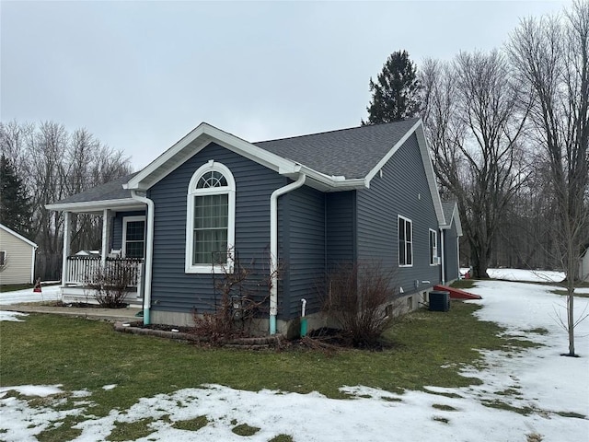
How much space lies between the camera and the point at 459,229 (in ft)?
87.5

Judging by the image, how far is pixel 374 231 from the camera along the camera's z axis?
9562 mm

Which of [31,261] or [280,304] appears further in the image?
[31,261]

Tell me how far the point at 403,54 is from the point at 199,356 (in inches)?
1331

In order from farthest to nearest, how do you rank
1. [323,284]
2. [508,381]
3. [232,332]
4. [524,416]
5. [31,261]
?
[31,261], [323,284], [232,332], [508,381], [524,416]

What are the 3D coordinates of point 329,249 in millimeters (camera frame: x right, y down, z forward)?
(787, 623, 8812)

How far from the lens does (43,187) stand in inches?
1276

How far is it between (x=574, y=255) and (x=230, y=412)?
22.1 feet

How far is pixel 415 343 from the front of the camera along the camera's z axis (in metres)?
7.82

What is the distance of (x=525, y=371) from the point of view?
597 centimetres

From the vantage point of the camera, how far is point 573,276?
6.91m

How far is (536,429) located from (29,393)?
533 cm

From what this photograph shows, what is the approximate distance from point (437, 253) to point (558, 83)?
555 inches

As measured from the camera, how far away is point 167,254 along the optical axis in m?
8.38

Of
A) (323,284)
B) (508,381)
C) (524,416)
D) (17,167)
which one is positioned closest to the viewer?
(524,416)

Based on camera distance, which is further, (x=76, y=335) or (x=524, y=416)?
(x=76, y=335)

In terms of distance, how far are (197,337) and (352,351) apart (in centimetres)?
274

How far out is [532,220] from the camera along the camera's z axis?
29188mm

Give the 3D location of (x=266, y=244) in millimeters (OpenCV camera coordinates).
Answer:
(-522, 437, 7387)

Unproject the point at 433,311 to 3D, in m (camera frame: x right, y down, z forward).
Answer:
(4.48, 2.91, 12.75)

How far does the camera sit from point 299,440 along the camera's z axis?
3361 mm

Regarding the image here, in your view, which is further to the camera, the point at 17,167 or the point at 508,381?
the point at 17,167

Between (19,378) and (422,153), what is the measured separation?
12.8 m
